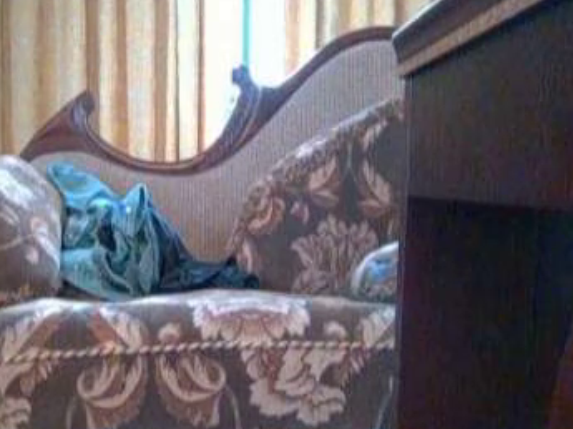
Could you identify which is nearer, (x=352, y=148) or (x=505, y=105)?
(x=505, y=105)

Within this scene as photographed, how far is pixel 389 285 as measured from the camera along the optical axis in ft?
4.164

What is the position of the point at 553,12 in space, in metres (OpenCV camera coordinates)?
(0.216, -0.123, 0.490)

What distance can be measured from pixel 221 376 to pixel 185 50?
5.427 ft

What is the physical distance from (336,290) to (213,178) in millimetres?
578

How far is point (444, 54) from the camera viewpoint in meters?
0.683

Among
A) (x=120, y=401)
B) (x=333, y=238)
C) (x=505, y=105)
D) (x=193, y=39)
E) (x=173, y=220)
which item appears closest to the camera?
(x=505, y=105)

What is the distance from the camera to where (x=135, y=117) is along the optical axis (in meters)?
2.424

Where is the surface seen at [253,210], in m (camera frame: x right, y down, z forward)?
(-0.109, -0.008, 1.686)

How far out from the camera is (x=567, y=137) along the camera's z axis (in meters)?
0.456

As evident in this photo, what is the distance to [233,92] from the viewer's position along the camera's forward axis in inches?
101.35

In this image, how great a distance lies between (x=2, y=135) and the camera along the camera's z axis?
2342 mm

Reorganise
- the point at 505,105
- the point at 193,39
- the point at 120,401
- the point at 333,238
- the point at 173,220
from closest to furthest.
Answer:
the point at 505,105, the point at 120,401, the point at 333,238, the point at 173,220, the point at 193,39

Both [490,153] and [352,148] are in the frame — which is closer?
[490,153]

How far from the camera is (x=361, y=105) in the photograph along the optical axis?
202.5 centimetres

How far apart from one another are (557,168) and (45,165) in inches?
68.24

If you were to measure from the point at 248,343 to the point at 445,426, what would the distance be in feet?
1.327

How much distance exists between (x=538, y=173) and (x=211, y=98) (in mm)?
2102

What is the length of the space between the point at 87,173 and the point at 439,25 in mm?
1431

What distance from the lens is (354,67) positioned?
2.070m

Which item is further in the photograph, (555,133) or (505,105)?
(505,105)

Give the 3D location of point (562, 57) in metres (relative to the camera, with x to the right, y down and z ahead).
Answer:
(0.216, -0.092, 0.474)

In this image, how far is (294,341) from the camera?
41.37 inches
